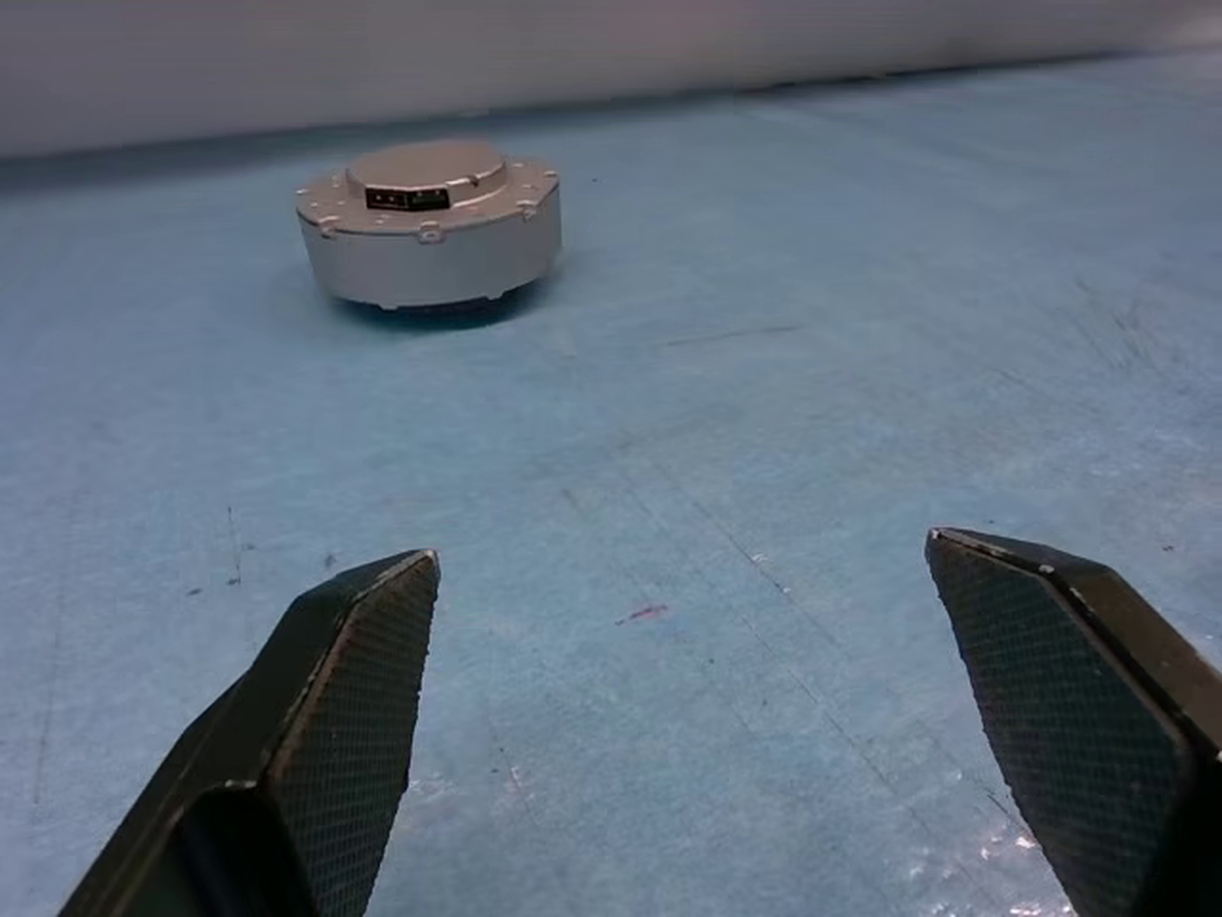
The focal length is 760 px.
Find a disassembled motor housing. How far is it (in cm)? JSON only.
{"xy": [447, 220], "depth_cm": 24.6}
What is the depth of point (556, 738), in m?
0.134
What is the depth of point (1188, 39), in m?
0.774
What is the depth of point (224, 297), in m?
0.284
